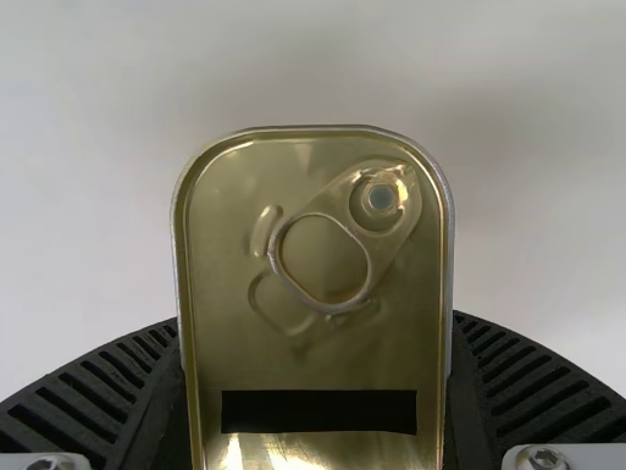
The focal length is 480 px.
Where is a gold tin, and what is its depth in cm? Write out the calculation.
Location: (314, 232)
Opposite edges: (183, 359), (448, 354)
Size in the image = √((448 - 183)² + (359 - 354)²) = 265 px
Actual size ≈ 5.1 cm
Depth = focal length · actual size / size in the image = 480 · 5.1 / 265 = 9.2 cm
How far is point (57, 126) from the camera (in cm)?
21.8
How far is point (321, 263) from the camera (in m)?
0.091
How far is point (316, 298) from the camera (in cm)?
9.1
